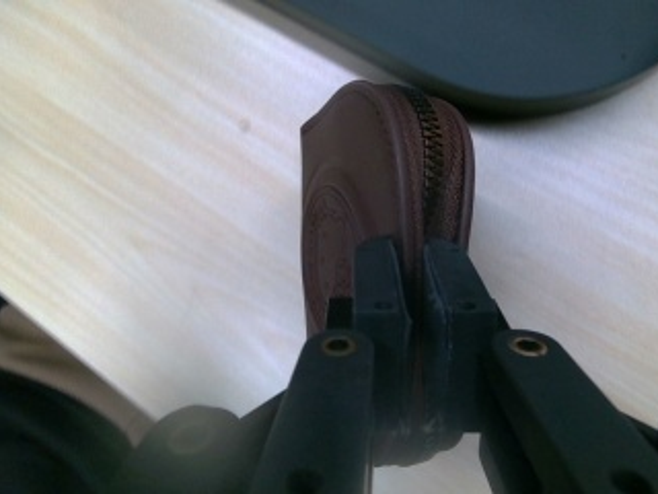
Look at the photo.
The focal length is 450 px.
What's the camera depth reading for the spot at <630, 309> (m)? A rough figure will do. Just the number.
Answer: 0.17
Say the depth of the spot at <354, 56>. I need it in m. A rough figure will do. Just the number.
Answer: 0.19
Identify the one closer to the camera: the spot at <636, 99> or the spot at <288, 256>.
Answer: spot at <636, 99>
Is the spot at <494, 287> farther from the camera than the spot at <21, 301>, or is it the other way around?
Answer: spot at <21, 301>
